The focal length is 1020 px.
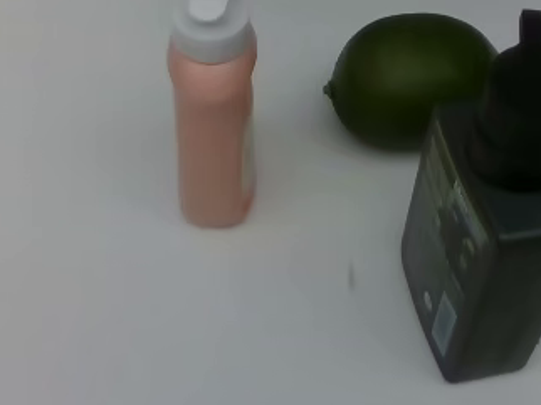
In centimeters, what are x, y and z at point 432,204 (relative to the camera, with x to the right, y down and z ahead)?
(5.8, 0.1, 36.9)

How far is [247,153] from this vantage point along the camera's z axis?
0.40 meters

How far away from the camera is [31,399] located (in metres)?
0.39

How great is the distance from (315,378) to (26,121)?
7.15 inches

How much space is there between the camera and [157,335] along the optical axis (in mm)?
408

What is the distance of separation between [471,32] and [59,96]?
0.19m

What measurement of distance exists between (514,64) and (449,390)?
149mm

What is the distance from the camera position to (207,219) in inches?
16.96

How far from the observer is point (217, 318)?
1.356 ft

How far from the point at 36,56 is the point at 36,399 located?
18.0 centimetres

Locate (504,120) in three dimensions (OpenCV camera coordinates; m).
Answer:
(0.069, -0.024, 0.302)

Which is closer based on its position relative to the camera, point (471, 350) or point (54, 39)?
point (471, 350)

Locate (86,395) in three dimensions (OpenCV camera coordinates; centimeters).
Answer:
(-7.0, 7.3, 39.2)

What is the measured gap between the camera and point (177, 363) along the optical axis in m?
0.40

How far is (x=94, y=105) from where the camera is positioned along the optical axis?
47.7 centimetres

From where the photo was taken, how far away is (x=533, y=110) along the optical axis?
0.29 metres

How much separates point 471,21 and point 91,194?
21.1cm

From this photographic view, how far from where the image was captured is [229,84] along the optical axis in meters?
0.36

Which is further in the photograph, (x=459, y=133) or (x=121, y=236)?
(x=121, y=236)

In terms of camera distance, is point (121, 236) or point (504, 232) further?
point (121, 236)

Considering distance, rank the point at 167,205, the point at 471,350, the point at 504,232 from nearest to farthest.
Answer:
the point at 504,232 → the point at 471,350 → the point at 167,205

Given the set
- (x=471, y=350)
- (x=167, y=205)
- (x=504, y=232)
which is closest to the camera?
(x=504, y=232)
